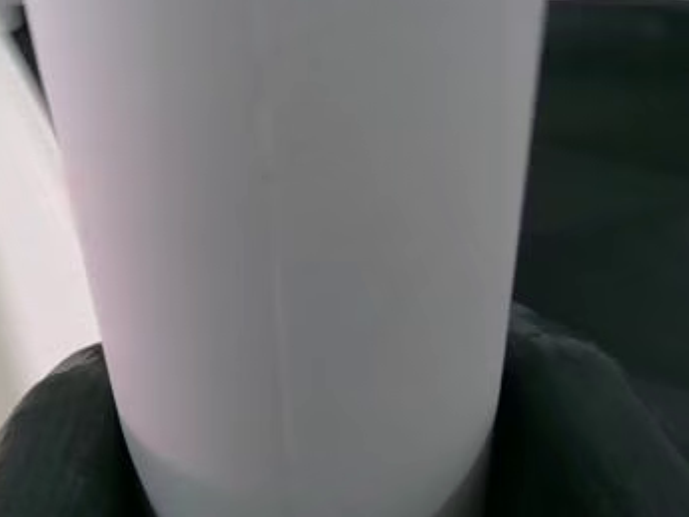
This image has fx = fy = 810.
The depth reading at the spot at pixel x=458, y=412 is seven centimetres.
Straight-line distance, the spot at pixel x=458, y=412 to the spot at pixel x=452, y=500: one centimetre.
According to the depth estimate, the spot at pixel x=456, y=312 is six centimetres from the camera.
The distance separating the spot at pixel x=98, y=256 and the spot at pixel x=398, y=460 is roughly three centimetres.
